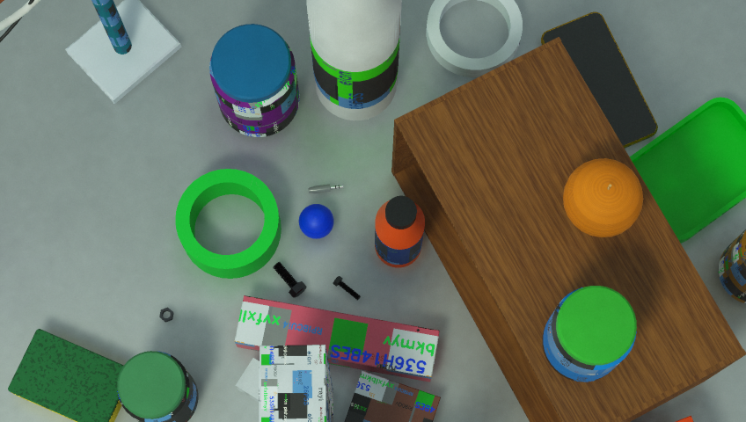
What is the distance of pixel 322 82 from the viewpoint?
5.094ft

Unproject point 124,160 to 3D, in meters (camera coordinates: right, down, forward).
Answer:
(-0.262, -0.053, 1.615)

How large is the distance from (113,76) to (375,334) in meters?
0.394

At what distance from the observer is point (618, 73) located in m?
1.632

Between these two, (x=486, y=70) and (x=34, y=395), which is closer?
(x=34, y=395)

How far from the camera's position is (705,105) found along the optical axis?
161.3 cm

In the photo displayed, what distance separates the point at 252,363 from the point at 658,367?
1.330 feet

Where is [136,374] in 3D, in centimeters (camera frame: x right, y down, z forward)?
(-22.4, 15.5, 145.4)

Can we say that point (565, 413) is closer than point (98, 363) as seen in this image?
Yes

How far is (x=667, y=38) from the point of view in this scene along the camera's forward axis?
1.651 meters

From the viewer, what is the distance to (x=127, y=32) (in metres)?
1.635

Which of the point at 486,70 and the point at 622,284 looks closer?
the point at 622,284

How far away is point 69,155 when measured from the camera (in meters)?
1.617

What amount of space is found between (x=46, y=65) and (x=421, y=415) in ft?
1.801

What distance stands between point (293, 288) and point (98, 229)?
21.5 centimetres

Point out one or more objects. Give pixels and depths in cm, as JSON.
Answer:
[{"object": "ball", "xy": [316, 221], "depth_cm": 156.3}, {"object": "tray", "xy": [697, 166], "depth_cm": 161.3}]

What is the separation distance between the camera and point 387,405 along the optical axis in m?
1.526

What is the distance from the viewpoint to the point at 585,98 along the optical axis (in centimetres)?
144.3
